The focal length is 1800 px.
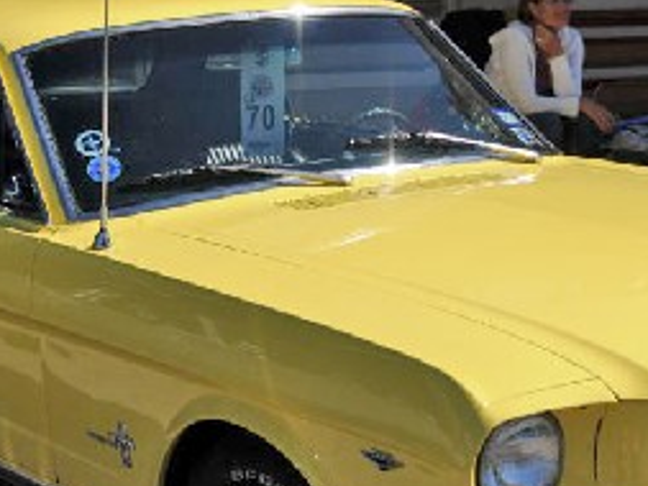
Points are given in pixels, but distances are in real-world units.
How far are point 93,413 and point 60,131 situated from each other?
0.79 meters

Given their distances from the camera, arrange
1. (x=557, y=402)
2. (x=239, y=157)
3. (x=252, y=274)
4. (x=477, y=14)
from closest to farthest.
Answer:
(x=557, y=402), (x=252, y=274), (x=239, y=157), (x=477, y=14)

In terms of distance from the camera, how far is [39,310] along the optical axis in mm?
4384

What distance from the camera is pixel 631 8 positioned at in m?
12.9

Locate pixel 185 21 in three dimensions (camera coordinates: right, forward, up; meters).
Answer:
(-0.38, 4.98, 0.61)

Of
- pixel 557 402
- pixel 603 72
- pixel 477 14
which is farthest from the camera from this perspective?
pixel 603 72

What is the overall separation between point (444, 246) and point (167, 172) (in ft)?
2.80

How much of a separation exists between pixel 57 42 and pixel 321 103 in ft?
2.39

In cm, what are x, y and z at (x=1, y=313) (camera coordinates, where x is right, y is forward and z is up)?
(-81, 455, -18)

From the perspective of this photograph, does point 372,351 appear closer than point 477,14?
Yes

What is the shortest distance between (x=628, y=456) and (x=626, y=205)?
1.38 meters

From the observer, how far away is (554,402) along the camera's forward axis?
3288 mm

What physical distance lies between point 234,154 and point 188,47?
13.9 inches

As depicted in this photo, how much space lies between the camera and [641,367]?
11.2 feet

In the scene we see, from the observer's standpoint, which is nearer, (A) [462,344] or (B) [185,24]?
(A) [462,344]

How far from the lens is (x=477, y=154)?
5123mm

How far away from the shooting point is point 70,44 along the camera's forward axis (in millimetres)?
4846

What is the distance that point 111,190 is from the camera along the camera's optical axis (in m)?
4.53

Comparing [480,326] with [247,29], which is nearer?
[480,326]

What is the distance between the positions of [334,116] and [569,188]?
2.22ft

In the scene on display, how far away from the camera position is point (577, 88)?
8.04 m

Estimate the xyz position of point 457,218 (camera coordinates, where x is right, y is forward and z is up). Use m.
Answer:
(0.33, 4.43, 0.06)

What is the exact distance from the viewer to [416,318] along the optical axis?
3601mm
